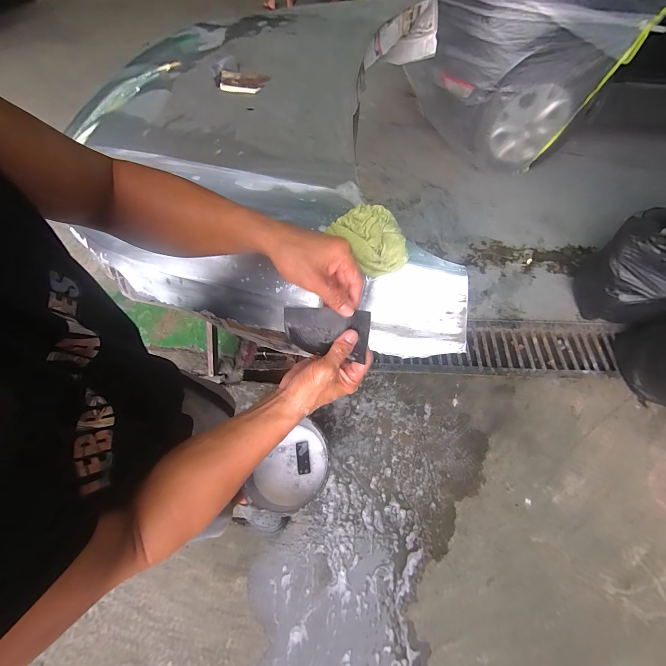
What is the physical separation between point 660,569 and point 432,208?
2009 millimetres

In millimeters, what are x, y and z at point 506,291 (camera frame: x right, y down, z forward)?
(983, -237, 1591)

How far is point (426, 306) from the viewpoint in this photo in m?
0.447

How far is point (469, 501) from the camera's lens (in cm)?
111.7

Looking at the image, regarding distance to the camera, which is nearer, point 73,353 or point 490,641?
point 73,353

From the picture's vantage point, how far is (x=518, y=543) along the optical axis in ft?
3.453

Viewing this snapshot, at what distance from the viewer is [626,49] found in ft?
4.911

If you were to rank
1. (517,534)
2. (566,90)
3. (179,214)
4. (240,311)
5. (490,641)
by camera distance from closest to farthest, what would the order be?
(179,214)
(240,311)
(490,641)
(517,534)
(566,90)

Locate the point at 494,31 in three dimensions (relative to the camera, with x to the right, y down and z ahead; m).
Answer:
(0.868, -1.617, 1.507)

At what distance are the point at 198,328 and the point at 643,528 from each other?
2.073 m

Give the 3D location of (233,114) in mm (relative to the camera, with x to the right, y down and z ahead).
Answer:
(-234, -514, 662)

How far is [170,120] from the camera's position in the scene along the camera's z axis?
65.3cm

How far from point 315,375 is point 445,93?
2.349 metres

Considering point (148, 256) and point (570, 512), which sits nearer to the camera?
point (148, 256)

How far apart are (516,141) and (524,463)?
2031 mm

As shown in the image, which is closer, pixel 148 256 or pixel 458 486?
pixel 148 256

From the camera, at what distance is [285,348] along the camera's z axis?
0.606 metres

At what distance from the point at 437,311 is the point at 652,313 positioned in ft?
5.010

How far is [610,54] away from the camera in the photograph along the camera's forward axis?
4.935ft

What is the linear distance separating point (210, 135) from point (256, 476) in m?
1.051

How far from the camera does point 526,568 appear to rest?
40.10 inches

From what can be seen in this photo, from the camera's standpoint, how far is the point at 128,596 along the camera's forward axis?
40.29 inches

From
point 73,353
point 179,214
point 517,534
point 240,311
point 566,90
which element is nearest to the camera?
point 73,353
